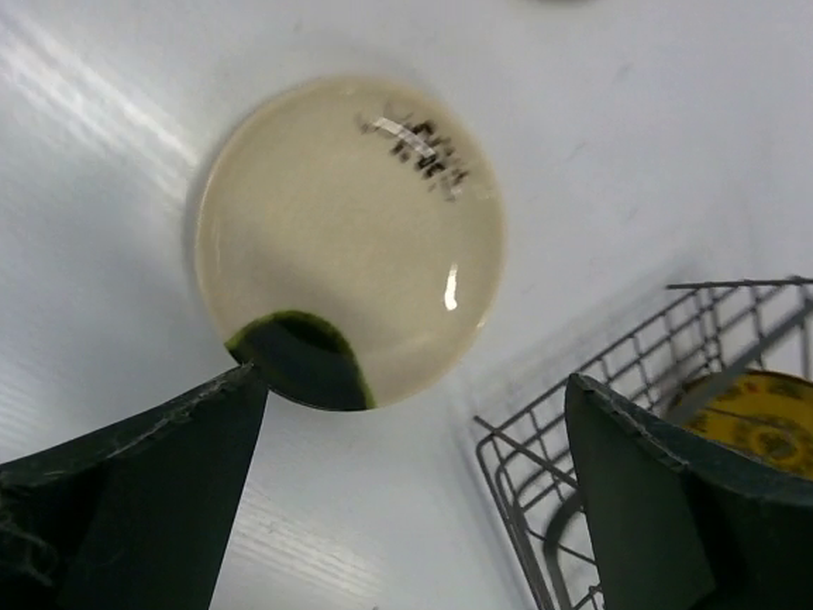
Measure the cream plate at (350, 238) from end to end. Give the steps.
Physical size ≈ 16.2 cm
Edges: (350, 76), (350, 410)
Apparent size = 410 - 76 = 334 px
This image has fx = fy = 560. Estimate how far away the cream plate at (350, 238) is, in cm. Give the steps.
Distance = focal length × physical size / apparent size = 560 × 16.2 / 334 = 27.2 cm
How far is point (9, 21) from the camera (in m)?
0.200
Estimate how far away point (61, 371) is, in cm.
22.9
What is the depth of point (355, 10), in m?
0.258
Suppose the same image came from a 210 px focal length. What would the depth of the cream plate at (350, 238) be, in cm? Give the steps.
Distance = focal length × physical size / apparent size = 210 × 16.2 / 334 = 10.2 cm
